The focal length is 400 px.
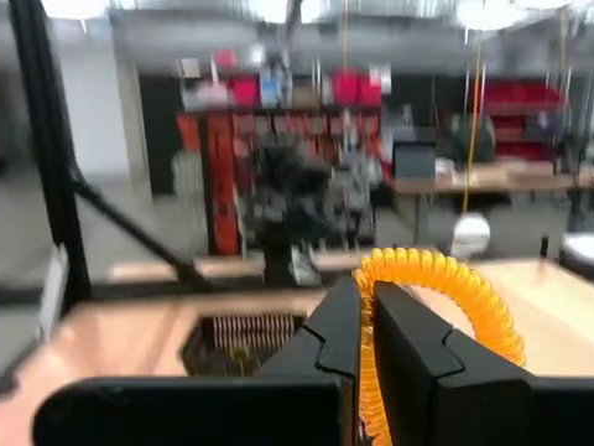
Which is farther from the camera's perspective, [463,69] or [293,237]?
[463,69]

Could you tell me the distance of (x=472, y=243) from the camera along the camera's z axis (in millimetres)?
635

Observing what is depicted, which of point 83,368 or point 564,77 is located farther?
point 564,77

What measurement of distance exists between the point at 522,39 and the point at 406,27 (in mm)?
1166

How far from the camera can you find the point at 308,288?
0.773 meters

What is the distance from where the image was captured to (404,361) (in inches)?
2.73

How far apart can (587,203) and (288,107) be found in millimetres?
2214

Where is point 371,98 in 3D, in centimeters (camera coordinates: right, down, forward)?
(42.5, -70.0, 223.4)

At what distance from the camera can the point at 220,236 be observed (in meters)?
2.820

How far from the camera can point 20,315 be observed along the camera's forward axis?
714 millimetres

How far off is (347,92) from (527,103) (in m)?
2.649

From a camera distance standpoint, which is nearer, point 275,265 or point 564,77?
point 275,265

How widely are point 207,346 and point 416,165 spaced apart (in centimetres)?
195.4

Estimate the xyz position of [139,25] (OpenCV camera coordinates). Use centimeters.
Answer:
(-142.9, -179.6, 373.3)

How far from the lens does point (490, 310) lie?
0.340ft

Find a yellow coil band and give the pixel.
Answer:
[458, 281]

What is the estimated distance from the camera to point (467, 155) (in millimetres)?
2804

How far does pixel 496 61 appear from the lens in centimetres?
380.3
